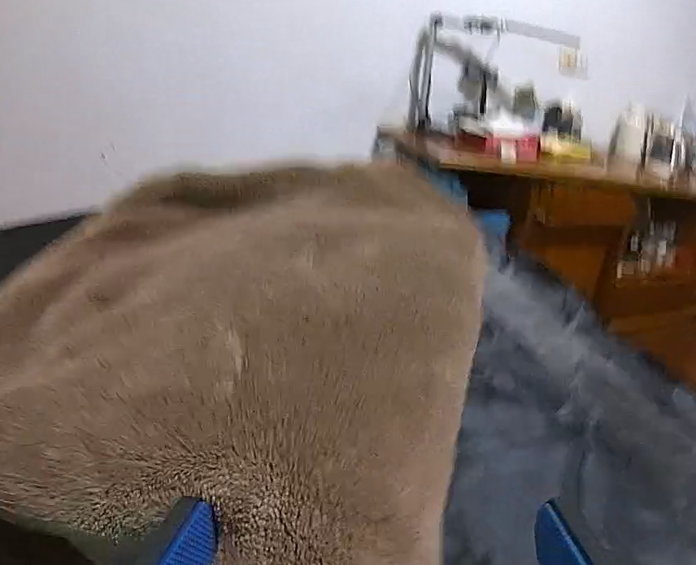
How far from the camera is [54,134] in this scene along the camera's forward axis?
126.7cm

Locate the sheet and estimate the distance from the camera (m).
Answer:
(610,444), 0.223 m

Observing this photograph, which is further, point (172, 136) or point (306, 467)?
point (172, 136)

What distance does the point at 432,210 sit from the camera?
0.259 metres

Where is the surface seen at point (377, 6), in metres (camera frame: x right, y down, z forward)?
(0.082, -0.889, 1.422)

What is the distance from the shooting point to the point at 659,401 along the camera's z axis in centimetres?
25.0

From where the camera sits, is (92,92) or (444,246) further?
(92,92)

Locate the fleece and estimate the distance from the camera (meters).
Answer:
(235, 413), 0.121 meters

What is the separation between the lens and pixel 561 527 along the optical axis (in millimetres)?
87

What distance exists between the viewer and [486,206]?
145.3 centimetres

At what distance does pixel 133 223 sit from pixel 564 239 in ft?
4.749

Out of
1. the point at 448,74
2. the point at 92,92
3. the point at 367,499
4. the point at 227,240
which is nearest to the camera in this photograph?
the point at 367,499

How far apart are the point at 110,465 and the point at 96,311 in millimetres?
78

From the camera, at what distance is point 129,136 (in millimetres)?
1361

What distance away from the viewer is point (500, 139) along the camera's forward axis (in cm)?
140.2

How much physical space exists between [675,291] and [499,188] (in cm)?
102.3

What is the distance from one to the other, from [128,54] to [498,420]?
1.450 m

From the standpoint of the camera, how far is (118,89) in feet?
4.227

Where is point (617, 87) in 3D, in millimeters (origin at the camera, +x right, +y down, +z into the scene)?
(1106, -868, 1781)
